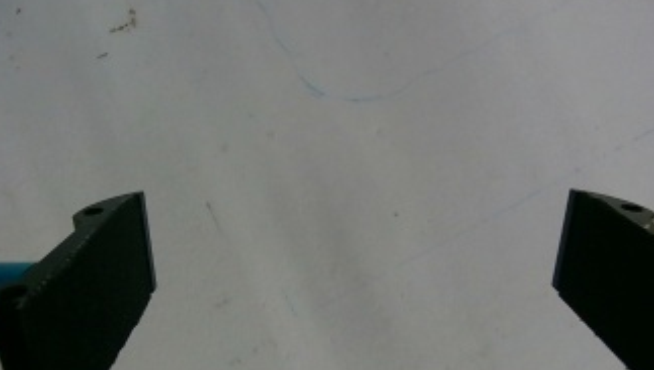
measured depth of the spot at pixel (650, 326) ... 7.6 cm
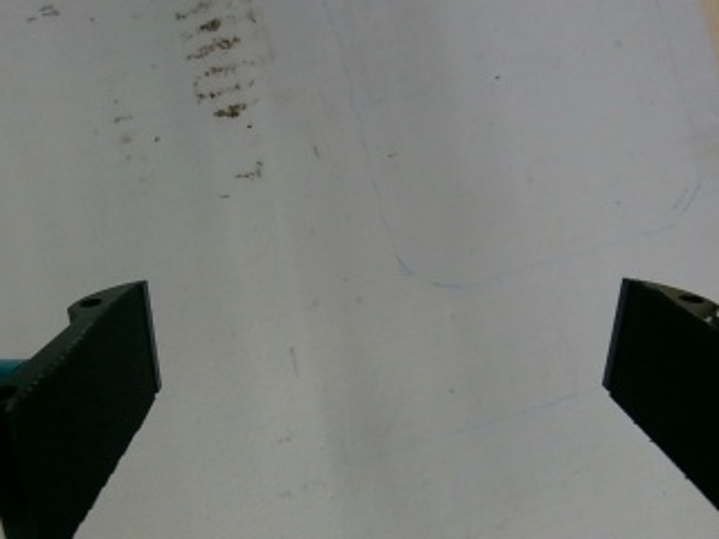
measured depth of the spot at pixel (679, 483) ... 27.3 cm
